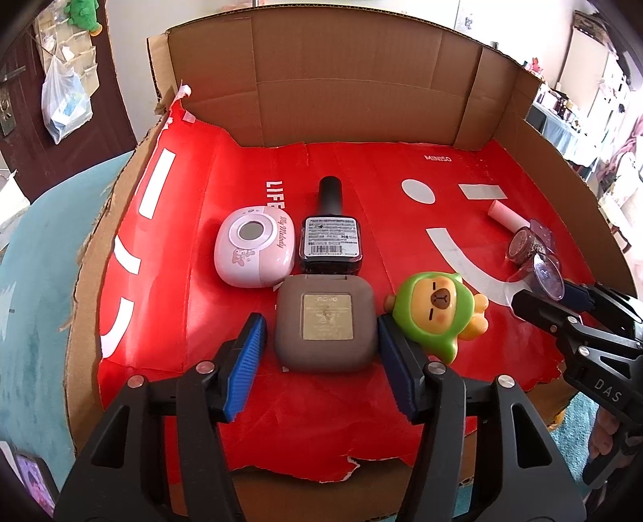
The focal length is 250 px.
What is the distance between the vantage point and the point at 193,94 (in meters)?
0.16

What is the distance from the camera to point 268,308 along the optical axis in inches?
5.18

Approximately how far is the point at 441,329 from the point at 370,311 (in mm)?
34

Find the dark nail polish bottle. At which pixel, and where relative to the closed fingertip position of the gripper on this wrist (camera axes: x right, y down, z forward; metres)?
(330,237), offset (0.006, -0.045, 0.005)

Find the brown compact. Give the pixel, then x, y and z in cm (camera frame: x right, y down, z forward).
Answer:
(326, 326), at (0.3, 3.1, 10.6)

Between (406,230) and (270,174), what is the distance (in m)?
0.12

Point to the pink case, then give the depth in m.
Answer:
[254,252], 0.123 m

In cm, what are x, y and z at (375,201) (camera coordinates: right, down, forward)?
(4.3, -4.2, 18.2)

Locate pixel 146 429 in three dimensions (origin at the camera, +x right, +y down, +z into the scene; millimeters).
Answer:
(-50, 50, 45)

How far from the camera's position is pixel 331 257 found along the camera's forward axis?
0.13 meters

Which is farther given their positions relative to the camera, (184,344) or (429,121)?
(429,121)

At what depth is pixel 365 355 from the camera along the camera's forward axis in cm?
10.1

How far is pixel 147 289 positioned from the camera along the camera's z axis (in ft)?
0.35

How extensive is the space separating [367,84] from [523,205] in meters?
0.21

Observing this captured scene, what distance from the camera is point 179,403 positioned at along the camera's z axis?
5.6cm

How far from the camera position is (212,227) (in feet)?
0.48

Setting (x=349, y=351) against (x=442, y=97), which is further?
(x=442, y=97)

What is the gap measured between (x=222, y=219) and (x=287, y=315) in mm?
85

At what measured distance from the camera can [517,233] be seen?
0.16m

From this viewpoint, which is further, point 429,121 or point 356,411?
point 429,121
